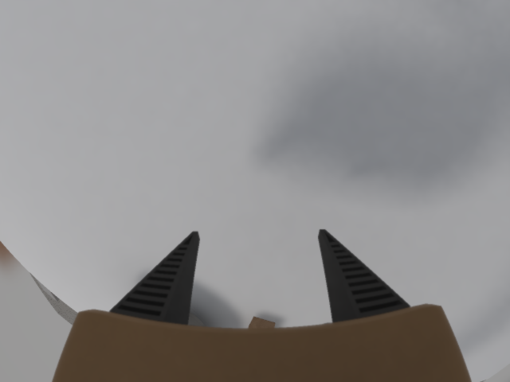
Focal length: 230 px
Input: Find the left/right offset of point (365,27) relative to the tips of the gripper. Give it in inches. Reply in plain English.
Output: About 2.2 inches right.
Input: From the wrist camera, does point (331,0) show up left or right of the gripper? Reply in plain English.
Output: I'm going with right.
Input: Approach-axis distance from fingertips to point (365,27), please. Give it in inches. Reply in plain English.
Output: Looks like 1.6 inches.
Input: Determine if the end effector, advanced 1 inch along its pointing direction, would still be short of point (107,243).
Output: Yes.
